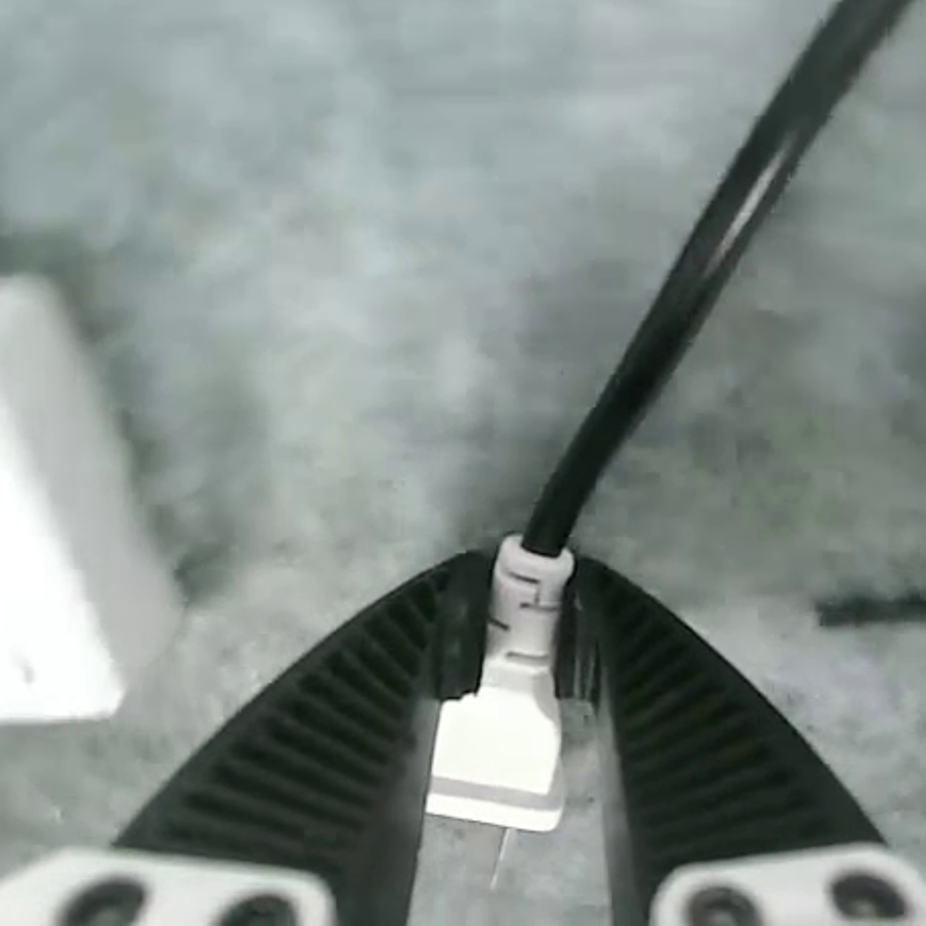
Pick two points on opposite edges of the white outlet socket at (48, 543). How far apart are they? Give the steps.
Actual size ≈ 5.0 cm
Edge pixels: (48, 286), (48, 722)
Size in pixels = 722 − 286 = 436 px
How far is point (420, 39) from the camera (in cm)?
9.1
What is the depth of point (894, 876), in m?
0.07
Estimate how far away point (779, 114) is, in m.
0.09
